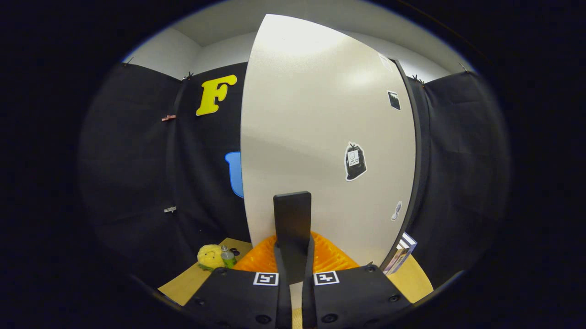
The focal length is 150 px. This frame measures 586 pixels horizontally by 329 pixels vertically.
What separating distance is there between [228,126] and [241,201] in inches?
18.36

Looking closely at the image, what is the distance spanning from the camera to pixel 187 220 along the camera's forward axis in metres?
0.740

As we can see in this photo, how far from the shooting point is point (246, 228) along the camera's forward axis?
2.528 feet

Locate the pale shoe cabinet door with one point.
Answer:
[320, 128]

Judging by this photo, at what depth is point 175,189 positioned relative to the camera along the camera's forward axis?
2.335 feet

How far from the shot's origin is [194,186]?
2.449ft

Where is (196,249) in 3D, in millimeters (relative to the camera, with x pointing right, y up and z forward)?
(-703, -636, 725)

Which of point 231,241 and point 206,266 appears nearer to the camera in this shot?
point 206,266

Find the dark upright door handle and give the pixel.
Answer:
(291, 219)

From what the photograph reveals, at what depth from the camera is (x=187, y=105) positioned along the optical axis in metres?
0.692

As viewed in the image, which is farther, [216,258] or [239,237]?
[239,237]

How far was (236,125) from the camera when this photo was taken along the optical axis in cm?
70.4

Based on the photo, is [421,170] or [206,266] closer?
[206,266]

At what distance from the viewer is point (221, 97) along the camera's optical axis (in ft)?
2.247

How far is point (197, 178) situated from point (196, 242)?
1.733ft

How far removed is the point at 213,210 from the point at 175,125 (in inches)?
26.80

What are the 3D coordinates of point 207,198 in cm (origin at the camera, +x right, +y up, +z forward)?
(-52.7, -18.6, 75.7)

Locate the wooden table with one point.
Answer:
[183, 285]

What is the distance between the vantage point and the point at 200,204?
76.3 centimetres

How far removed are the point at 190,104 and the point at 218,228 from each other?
0.927 meters
